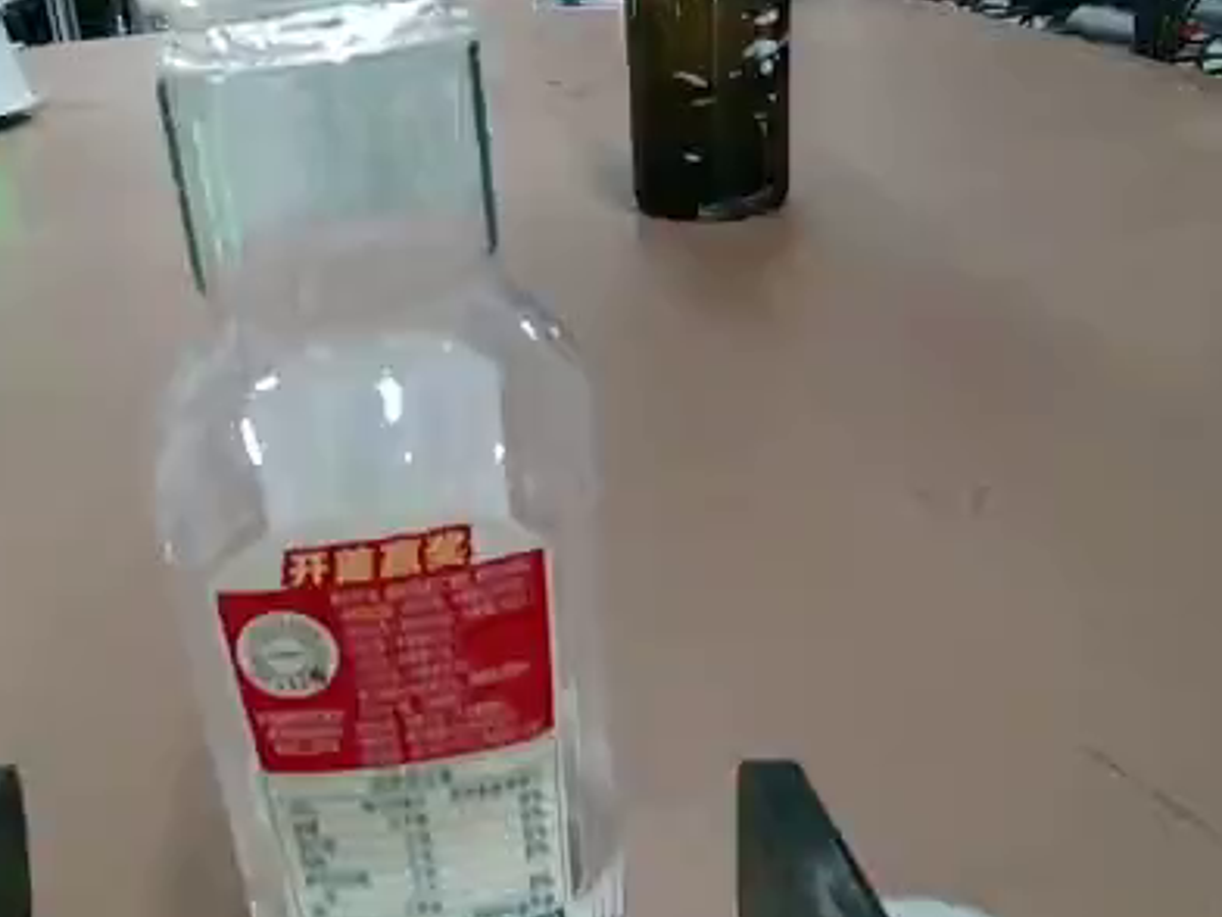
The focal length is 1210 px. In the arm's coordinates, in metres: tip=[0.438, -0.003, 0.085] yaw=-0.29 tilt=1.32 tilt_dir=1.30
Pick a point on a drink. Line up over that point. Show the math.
Drink: at (375, 622)
Going straight down, the gripper lands at: (393, 768)
Offset right in the image ≈ 0.000 m
Offset up in the image ≈ 0.000 m
Image right, in the arm's axes = (cos(yaw), sin(yaw)) = (cos(-0.29), sin(-0.29)) = (0.958, -0.286)
Image up, in the arm's axes = (-sin(yaw), cos(yaw)) = (0.286, 0.958)
Move = offset right · image right + offset up · image up = 0.000 · (0.958, -0.286) + 0.000 · (0.286, 0.958) = (0.000, 0.000) m
New position = tip + move = (0.438, -0.003) + (0.000, 0.000) = (0.438, -0.003) m
Distance to move = √(0.000² + 0.000²) = 0.000 m
Lined up before moving (within 0.02 m)? 0.000 < 0.02, so yes
